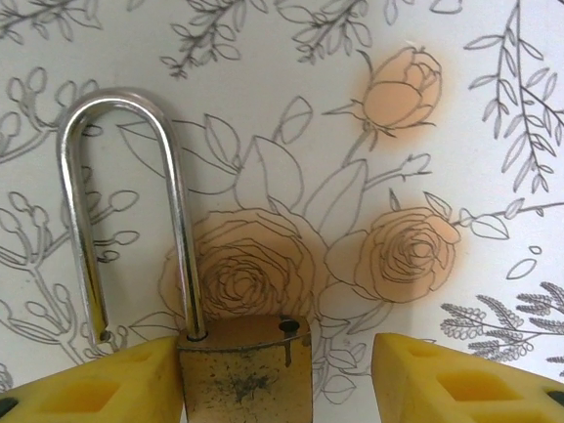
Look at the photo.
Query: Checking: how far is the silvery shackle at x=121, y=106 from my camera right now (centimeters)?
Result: 7.5 centimeters
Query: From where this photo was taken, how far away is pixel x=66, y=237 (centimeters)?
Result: 8.1 centimeters
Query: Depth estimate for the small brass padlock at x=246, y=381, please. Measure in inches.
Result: 3.4 inches
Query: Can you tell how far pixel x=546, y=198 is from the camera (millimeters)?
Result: 98 millimeters
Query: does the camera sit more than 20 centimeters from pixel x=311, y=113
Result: no
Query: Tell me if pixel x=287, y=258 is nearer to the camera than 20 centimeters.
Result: yes
